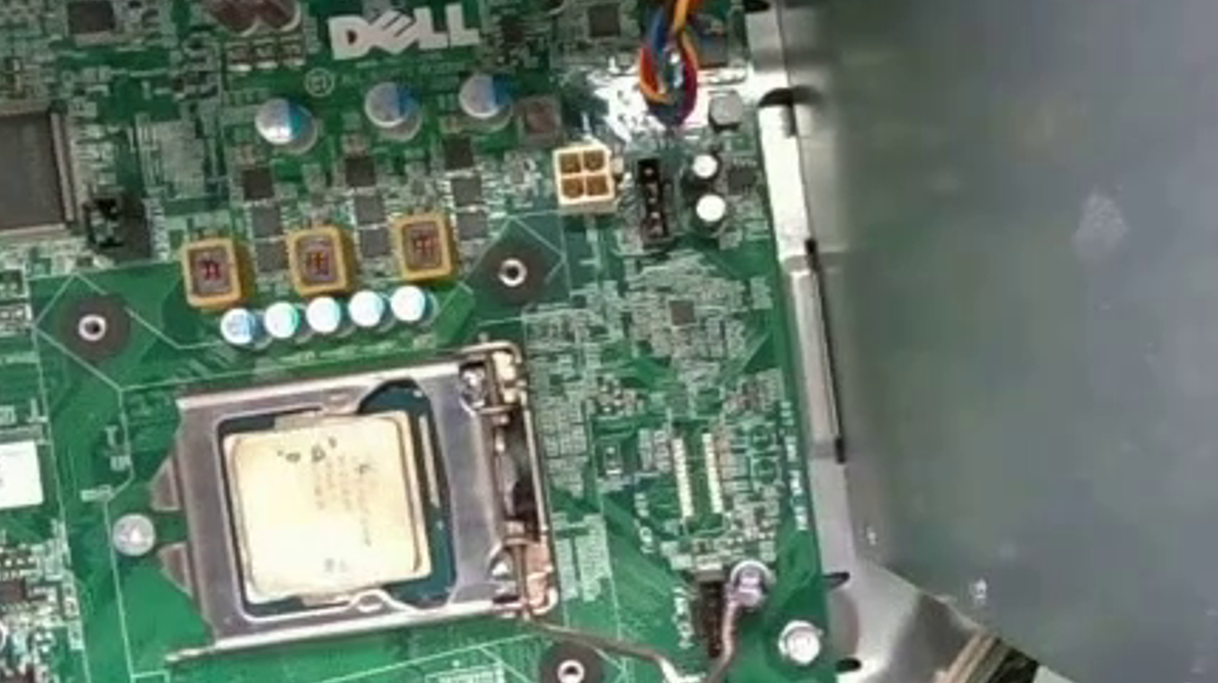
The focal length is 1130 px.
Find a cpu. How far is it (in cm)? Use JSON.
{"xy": [327, 505], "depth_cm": 20.1}
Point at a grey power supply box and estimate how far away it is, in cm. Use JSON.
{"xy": [1188, 216], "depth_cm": 8.5}
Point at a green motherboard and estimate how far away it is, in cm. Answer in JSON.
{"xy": [80, 75], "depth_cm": 20.1}
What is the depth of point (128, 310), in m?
0.202
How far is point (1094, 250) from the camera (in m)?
0.102
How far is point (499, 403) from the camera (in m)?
0.207
